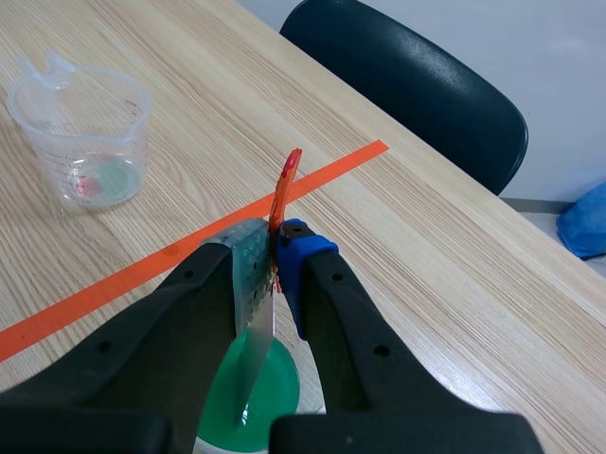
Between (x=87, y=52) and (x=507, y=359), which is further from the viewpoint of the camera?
(x=87, y=52)

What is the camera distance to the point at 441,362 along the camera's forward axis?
31.1 cm

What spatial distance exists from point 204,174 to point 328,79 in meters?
0.282

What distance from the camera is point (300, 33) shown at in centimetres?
60.4

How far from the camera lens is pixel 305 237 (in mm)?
111

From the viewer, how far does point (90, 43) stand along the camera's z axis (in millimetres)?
464

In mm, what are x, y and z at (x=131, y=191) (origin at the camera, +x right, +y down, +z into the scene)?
(-151, -28, 314)

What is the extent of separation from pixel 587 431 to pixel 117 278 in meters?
0.403

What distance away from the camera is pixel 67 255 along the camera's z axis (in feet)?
0.935

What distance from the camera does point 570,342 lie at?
14.23 inches

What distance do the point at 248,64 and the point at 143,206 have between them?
296mm

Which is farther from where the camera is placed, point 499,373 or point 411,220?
point 411,220

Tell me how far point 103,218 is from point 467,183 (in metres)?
0.419

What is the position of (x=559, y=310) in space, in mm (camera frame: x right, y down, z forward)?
(264, 90, 385)

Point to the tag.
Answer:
(283, 187)

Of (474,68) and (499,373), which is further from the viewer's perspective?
(474,68)

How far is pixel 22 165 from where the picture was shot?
325mm

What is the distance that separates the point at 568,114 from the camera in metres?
1.257
